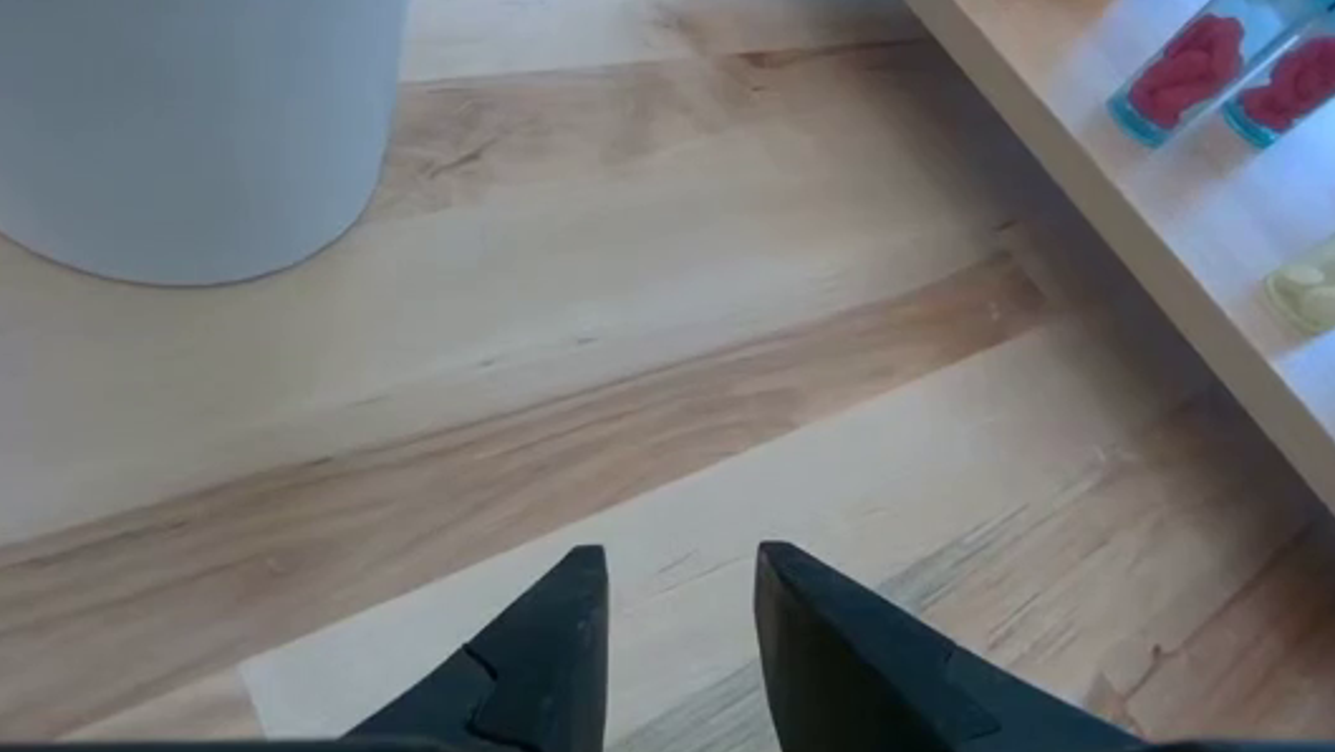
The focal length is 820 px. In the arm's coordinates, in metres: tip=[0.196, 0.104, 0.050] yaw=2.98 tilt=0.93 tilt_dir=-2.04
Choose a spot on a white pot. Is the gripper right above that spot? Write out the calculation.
White pot: pixel (157, 107)
Spot straight below the gripper: (548, 679)
Gap right in the image: about -0.082 m
Gap up in the image: about 0.070 m
Image right, in the arm's axes = (cos(yaw), sin(yaw)) = (cos(2.98), sin(2.98)) = (-0.987, 0.161)
Image up, in the arm's axes = (-sin(yaw), cos(yaw)) = (-0.161, -0.987)
Move = gap right * image right + gap up * image up = -0.082 * (-0.987, 0.161) + 0.070 * (-0.161, -0.987) = (0.070, -0.082) m
New position = tip + move = (0.196, 0.104) + (0.070, -0.082) = (0.266, 0.022) m
Distance to move = sqrt(0.070^2 + (-0.082)^2) = 0.108 m
Lined up (within 0.02 m)? 0.108 >= 0.02, so no
